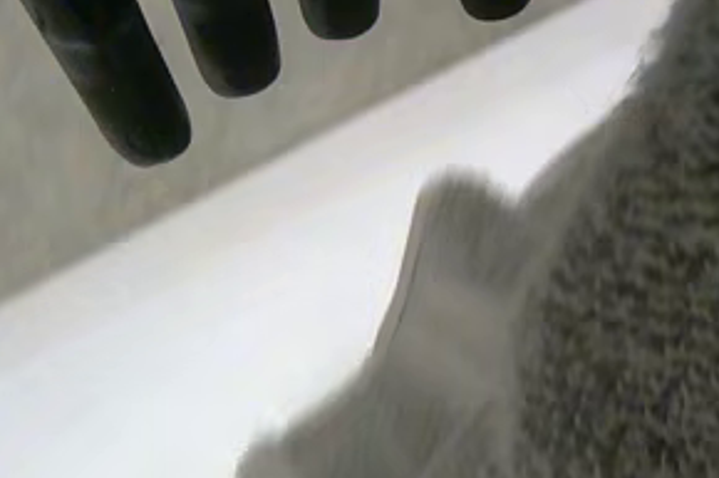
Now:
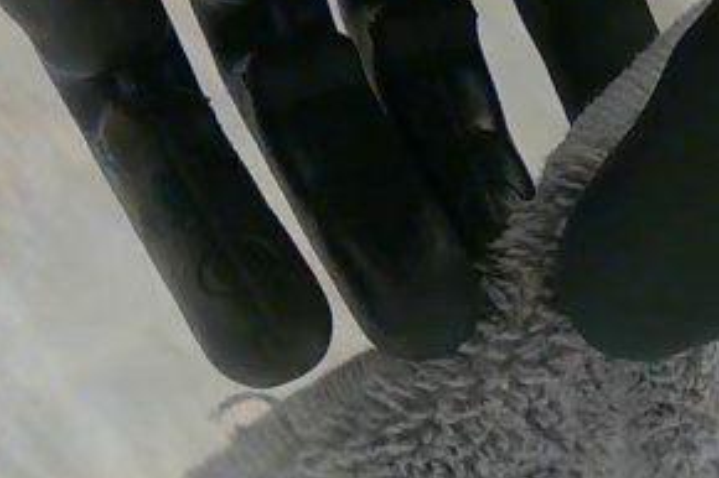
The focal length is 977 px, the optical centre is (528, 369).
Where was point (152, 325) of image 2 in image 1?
out of view
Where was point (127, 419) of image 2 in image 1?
out of view
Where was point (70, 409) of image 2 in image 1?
out of view
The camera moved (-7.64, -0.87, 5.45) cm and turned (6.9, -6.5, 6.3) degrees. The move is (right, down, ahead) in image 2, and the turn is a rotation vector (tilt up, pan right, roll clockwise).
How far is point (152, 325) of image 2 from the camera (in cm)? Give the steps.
Same point in image 1: out of view, so can't triangulate
Depth ≈ 60.7 cm
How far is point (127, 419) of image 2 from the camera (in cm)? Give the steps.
Same point in image 1: out of view, so can't triangulate
Depth ≈ 61.6 cm
